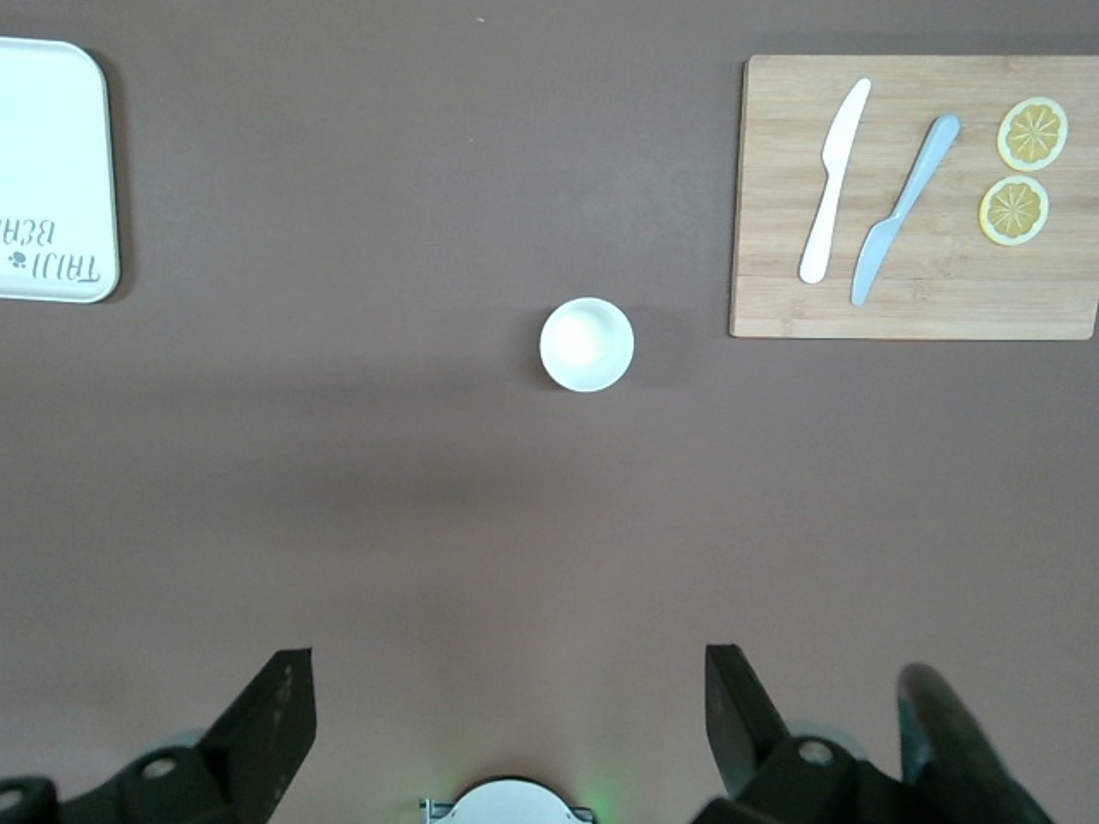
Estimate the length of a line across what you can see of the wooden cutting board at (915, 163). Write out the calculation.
True span: about 24.1 cm
Opposite edges: (915, 337), (916, 57)
Apparent span = sqrt((916 - 915)^2 + (337 - 57)^2) = 280 px
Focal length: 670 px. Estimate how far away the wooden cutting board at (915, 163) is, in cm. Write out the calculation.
Distance from the camera = focal length * true span / apparent span = 670 * 24.1 / 280 = 57.7 cm
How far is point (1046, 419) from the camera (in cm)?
63.2
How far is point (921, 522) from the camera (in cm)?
65.4
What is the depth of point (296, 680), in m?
0.138
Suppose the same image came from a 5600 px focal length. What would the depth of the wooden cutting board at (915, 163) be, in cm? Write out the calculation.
Distance from the camera = focal length * true span / apparent span = 5600 * 24.1 / 280 = 482.0 cm
